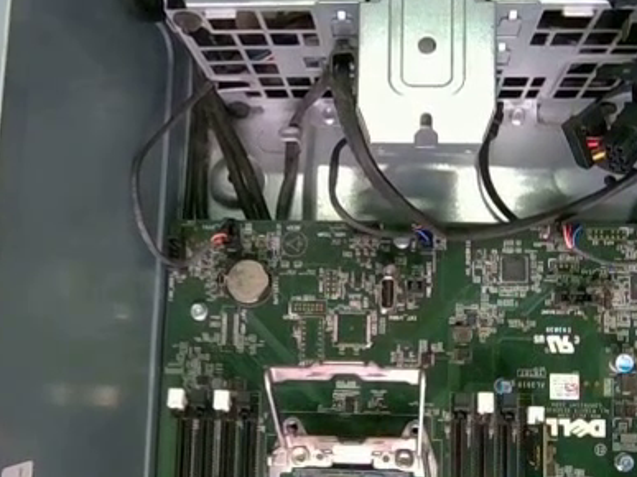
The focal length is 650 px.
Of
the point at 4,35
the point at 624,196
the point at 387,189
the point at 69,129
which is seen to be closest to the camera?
the point at 4,35

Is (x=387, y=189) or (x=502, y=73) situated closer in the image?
(x=387, y=189)

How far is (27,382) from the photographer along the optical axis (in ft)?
0.633

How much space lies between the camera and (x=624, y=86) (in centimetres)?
28.4

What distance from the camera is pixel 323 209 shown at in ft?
1.066

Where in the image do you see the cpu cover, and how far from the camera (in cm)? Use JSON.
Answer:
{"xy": [344, 377], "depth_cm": 29.0}

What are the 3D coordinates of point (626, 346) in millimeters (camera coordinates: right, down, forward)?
(138, 48, 281)

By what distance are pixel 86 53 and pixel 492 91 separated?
14.2 centimetres

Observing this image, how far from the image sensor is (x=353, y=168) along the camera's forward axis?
0.327 m

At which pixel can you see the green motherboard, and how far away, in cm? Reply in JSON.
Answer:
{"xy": [376, 306], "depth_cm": 30.0}

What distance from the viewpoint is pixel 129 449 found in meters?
0.273

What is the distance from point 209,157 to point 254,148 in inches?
0.90

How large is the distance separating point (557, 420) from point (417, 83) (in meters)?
0.161

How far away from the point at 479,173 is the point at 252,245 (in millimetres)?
115

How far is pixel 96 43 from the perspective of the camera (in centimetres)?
24.5

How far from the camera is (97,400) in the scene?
0.806 ft

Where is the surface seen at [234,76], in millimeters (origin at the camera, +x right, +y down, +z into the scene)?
(-38, -74, 308)

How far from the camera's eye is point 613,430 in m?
0.275

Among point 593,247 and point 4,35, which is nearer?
point 4,35
